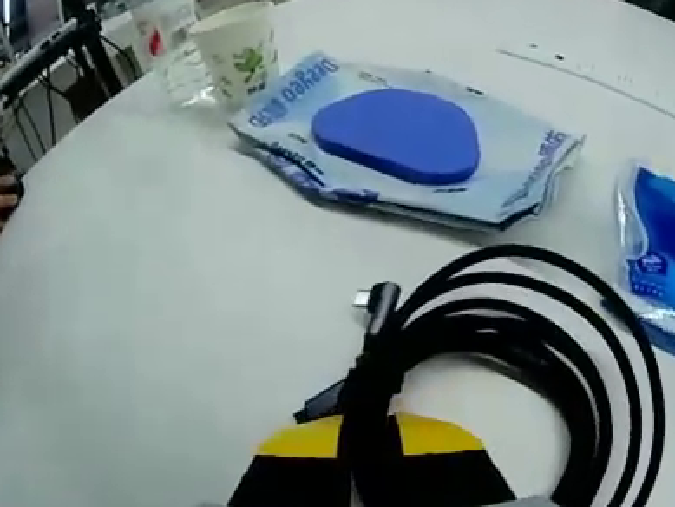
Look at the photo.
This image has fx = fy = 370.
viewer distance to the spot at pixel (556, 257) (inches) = 5.4
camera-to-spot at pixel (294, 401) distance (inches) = 5.2
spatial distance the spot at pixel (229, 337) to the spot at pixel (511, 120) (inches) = 8.0
